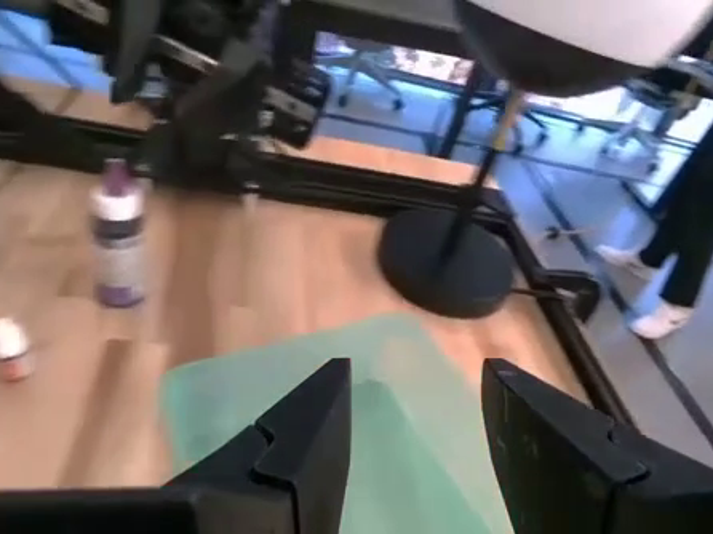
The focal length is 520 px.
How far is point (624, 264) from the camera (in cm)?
253.1
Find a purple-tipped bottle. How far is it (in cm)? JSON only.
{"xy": [117, 199], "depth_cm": 34.9}
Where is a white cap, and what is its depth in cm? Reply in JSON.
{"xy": [7, 338], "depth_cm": 31.5}
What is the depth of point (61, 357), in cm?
35.6
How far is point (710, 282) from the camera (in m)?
2.63
